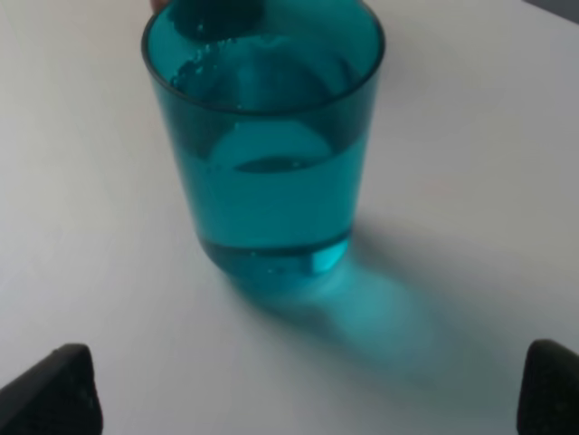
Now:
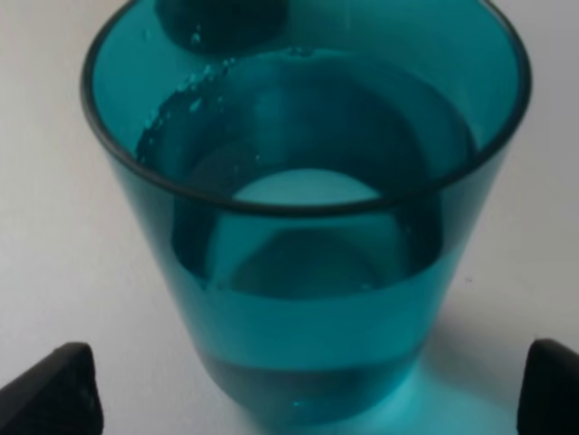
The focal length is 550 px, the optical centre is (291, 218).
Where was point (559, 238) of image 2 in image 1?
[459, 179]
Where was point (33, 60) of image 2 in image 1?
[64, 44]
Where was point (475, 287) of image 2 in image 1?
[395, 211]
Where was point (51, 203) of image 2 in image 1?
[85, 151]
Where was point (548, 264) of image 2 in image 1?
[449, 196]
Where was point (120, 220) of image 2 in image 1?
[138, 164]
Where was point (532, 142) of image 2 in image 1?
[447, 113]
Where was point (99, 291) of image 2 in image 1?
[125, 212]
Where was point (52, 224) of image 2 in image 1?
[87, 166]
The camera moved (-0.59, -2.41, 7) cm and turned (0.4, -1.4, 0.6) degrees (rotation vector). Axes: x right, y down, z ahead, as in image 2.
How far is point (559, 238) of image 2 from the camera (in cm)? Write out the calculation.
Match in image 1: (459, 179)
Lens distortion: small
Corrected for the turn = (459, 179) rotated by (-0.4, 1.4, -0.6) degrees = (473, 181)
Disparity in x = 473 - 559 = -86 px
Pixels from centre = 473 - 291 = 182 px
Depth = (focal length * move right - pixels from centre * move ahead) / disparity = (550 * (-0.59) - 182 * 7) / (-86) = (-324.5 - 1274) / (-86) = -1598.5 / (-86) = 18.6 cm
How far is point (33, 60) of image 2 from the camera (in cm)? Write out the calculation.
Match in image 1: (64, 44)
Lens distortion: small
Corrected for the turn = (64, 44) rotated by (-0.4, 1.4, -0.6) degrees = (78, 52)
Disparity in x = 78 - 33 = 45 px
Pixels from centre = 78 - 291 = -213 px
Depth = (focal length * move right - pixels from centre * move ahead) / disparity = (550 * (-0.59) - (-213) * 7) / 45 = (-324.5 - (-1491)) / 45 = 1166.5 / 45 = 25.9 cm
